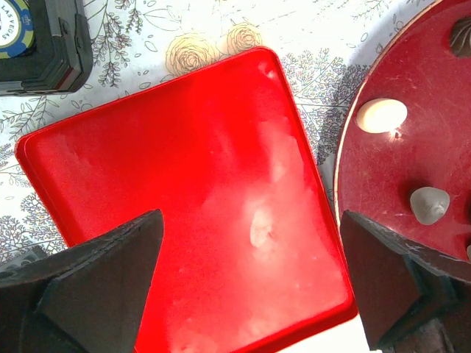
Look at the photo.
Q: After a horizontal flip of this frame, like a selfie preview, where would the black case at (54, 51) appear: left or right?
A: right
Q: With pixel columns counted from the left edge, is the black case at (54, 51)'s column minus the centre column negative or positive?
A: negative
